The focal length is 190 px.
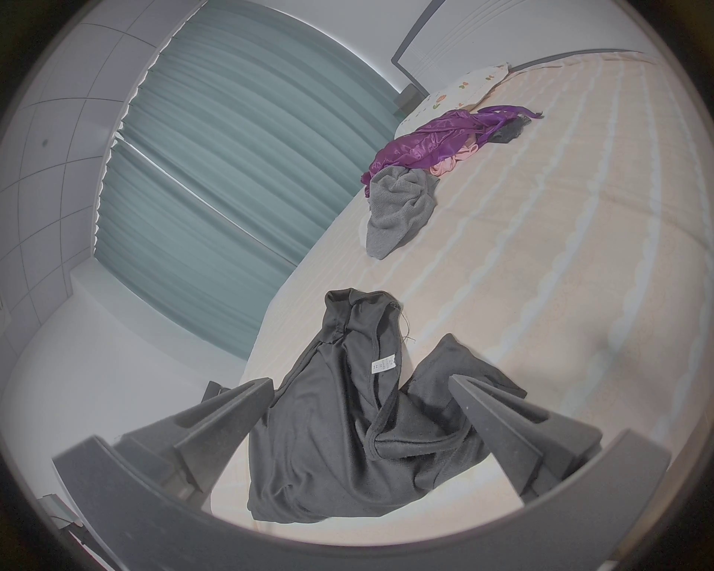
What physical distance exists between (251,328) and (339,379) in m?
2.149

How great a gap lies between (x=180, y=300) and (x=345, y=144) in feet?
7.617

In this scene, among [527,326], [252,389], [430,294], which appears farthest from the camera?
[430,294]

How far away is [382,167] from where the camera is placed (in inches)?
16.43

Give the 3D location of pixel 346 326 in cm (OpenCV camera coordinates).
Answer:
(-1.9, 7.2, 33.6)

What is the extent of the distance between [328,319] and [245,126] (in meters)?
1.665

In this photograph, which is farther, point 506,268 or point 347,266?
point 347,266

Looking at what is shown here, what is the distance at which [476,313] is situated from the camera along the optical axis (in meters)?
0.181

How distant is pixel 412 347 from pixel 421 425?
0.345 feet

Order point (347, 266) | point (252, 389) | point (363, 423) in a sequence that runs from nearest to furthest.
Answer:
point (252, 389), point (363, 423), point (347, 266)

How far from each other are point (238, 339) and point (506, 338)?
2573 mm

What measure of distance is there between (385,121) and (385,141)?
0.162 m

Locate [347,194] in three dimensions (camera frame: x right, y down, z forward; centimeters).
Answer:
(-7.1, -73.9, 147.5)

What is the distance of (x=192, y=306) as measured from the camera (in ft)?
5.777

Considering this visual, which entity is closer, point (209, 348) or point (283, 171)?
point (283, 171)

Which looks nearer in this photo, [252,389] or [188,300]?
[252,389]

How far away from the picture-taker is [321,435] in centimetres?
23.6

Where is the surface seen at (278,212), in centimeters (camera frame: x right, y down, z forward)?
(-64.5, -60.4, 146.4)

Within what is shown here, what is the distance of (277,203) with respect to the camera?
1.427m

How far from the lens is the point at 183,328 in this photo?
1883mm

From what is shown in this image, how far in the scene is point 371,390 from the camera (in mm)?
210

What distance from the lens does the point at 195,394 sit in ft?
5.381

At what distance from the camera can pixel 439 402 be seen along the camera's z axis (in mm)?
149
